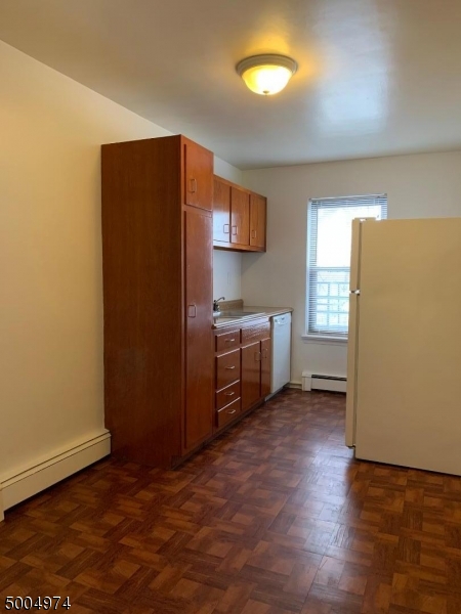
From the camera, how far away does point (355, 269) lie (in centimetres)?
311

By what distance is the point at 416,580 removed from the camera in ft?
6.14

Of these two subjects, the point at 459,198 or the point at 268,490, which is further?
the point at 459,198

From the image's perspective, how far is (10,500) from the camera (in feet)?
7.77

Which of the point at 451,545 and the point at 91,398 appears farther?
the point at 91,398

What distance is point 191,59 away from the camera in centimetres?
245

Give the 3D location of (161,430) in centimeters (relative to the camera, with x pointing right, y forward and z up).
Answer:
(-45, 295, -81)

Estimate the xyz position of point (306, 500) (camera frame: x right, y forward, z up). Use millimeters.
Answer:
(431, 2547, -1096)

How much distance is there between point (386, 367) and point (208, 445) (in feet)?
4.58

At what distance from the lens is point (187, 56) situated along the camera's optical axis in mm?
2414

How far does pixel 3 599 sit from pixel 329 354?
3.74m

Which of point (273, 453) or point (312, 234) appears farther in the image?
point (312, 234)

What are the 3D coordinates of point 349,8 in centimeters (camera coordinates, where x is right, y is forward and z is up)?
(52, 196, 130)

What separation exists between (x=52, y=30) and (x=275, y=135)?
80.5 inches

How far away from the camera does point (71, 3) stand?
1.94 metres

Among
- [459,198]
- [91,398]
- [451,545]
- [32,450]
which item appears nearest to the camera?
[451,545]

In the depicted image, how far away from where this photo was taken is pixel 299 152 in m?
4.37

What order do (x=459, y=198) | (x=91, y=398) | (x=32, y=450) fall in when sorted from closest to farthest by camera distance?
(x=32, y=450) < (x=91, y=398) < (x=459, y=198)

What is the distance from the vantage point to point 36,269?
2527 mm

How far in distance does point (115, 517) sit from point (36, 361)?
0.95m

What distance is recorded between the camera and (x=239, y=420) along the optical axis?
3.90 metres

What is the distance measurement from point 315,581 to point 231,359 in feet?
6.20

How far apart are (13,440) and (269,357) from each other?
8.27ft
